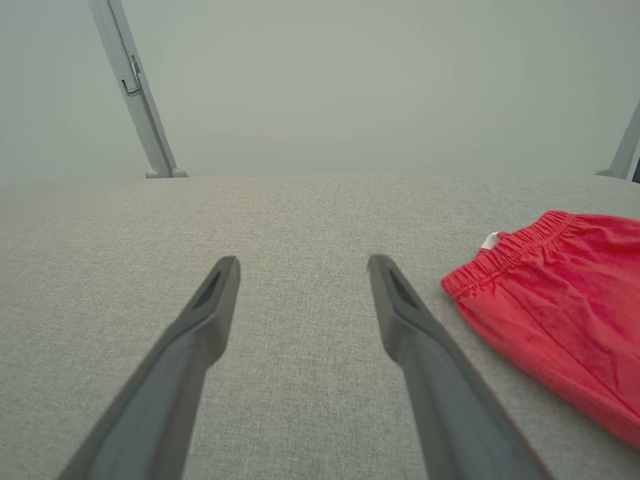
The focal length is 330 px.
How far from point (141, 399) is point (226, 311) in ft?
0.104

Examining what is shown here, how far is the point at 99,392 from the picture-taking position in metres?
0.186

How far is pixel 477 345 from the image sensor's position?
19.8 centimetres

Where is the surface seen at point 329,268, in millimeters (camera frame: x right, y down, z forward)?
(7, 22, 253)

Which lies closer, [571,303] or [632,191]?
[571,303]

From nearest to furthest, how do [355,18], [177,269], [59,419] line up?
[59,419], [177,269], [355,18]

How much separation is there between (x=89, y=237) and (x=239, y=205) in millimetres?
156

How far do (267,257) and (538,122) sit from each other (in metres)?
0.588

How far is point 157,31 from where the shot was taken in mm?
576

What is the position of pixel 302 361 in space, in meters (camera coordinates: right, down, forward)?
(-0.011, 0.072, 0.195)

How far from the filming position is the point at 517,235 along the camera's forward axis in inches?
8.77

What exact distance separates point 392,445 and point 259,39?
2.067 ft

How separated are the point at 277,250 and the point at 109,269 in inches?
5.86

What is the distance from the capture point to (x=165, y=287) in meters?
0.249

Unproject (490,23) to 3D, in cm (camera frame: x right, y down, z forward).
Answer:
(26.6, -33.9, 52.4)

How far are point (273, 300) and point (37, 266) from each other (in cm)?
23.9

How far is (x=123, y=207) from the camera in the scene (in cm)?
37.1

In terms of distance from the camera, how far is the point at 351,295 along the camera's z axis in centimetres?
23.2

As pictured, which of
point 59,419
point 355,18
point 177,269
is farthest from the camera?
point 355,18

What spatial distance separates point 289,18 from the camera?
549mm

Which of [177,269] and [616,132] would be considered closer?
[177,269]

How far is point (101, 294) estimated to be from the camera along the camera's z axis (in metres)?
0.247
